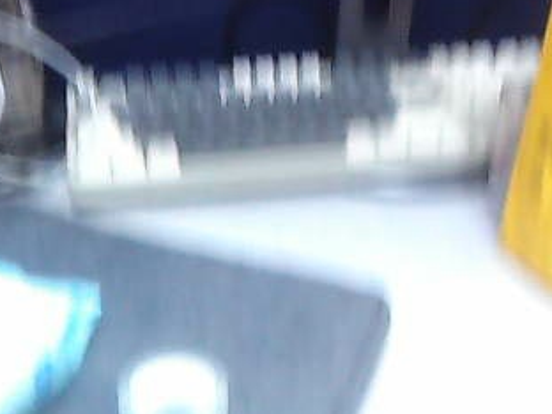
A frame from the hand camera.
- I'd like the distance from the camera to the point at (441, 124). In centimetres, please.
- 60.2 centimetres.
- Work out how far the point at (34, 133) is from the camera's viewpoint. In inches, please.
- 22.8 inches.
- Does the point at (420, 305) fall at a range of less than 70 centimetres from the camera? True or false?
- True.
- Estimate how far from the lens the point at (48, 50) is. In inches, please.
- 23.7 inches.
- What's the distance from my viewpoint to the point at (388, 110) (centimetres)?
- 60.8 centimetres.
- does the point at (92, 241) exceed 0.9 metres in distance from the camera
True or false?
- False.
